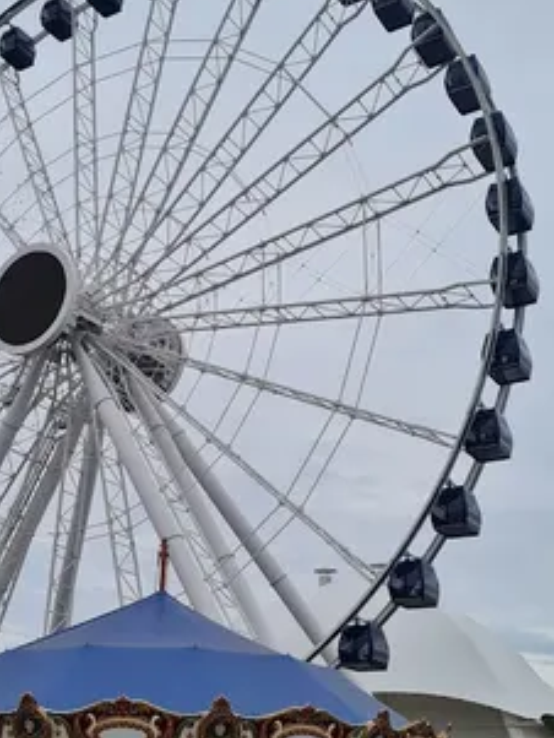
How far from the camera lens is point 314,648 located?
2565 cm

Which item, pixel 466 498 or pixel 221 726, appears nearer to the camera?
pixel 221 726

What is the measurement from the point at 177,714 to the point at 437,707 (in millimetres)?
45922

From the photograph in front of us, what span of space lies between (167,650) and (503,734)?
4549cm

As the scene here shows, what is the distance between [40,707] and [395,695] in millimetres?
45000

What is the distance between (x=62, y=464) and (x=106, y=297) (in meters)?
3.66

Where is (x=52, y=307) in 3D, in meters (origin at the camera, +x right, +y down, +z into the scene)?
(-4.66, -1.27, 25.44)

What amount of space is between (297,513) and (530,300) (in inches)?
249

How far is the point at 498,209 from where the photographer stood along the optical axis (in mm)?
25421

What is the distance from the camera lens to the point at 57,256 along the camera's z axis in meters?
25.9

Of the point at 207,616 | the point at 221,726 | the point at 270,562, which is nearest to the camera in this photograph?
the point at 221,726

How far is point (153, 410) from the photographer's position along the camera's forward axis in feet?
80.3

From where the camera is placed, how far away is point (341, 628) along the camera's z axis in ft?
84.4

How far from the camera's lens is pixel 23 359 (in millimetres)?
25711

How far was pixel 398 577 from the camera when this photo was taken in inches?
977

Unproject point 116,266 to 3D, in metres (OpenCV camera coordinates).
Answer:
(-3.47, -2.21, 26.53)

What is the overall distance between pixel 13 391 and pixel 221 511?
17.7ft

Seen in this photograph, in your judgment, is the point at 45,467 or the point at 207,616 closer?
the point at 207,616

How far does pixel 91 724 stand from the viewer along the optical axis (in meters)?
15.1

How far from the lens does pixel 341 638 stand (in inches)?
1018

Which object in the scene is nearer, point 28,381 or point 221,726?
point 221,726

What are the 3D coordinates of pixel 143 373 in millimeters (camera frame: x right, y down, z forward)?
(-2802, 105, 25678)

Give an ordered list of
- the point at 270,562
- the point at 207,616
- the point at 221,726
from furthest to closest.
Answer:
the point at 270,562
the point at 207,616
the point at 221,726
